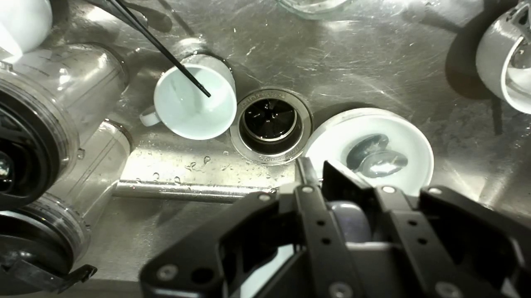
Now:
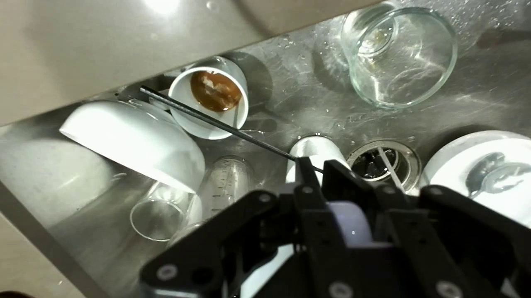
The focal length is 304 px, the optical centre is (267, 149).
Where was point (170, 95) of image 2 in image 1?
out of view
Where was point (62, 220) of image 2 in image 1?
out of view
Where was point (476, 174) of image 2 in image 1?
[358, 152]
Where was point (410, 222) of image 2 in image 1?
on the gripper
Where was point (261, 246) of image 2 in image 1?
on the gripper
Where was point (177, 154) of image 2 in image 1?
out of view
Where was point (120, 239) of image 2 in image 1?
out of view
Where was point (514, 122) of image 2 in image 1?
[407, 115]
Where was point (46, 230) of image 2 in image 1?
out of view
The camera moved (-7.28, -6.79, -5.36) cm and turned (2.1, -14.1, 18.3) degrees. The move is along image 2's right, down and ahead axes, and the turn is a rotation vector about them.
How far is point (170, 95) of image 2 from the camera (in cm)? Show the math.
Match in image 1: out of view, so can't triangulate
Estimated depth ≈ 33.6 cm
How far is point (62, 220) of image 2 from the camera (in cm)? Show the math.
Match in image 1: out of view, so can't triangulate
Estimated depth ≈ 33.6 cm
